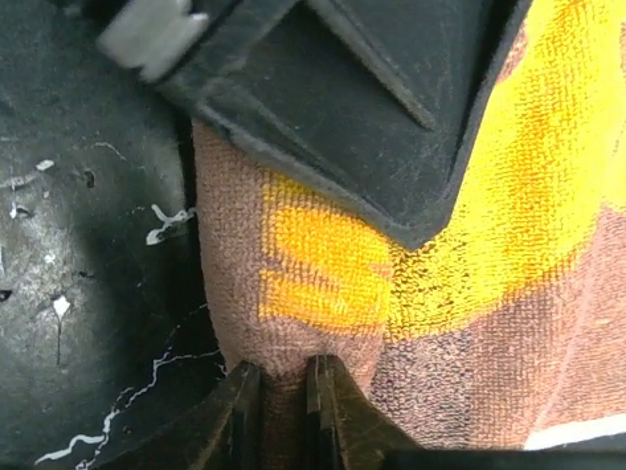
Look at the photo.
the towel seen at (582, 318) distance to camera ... 6.7 inches
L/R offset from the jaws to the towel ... 3.4 inches right
